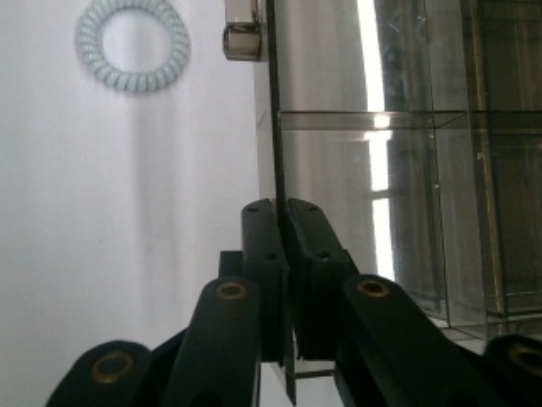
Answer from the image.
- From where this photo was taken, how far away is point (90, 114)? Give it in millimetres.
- That's 177 millimetres.
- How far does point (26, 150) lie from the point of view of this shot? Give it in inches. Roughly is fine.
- 7 inches.
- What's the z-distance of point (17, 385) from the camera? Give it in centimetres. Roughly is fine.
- The depth is 16 centimetres.
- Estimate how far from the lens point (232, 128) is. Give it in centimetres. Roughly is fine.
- Somewhere near 19 centimetres.
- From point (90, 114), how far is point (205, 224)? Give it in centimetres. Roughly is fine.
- They're about 8 centimetres apart.
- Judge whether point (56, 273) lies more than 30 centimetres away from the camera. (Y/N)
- N
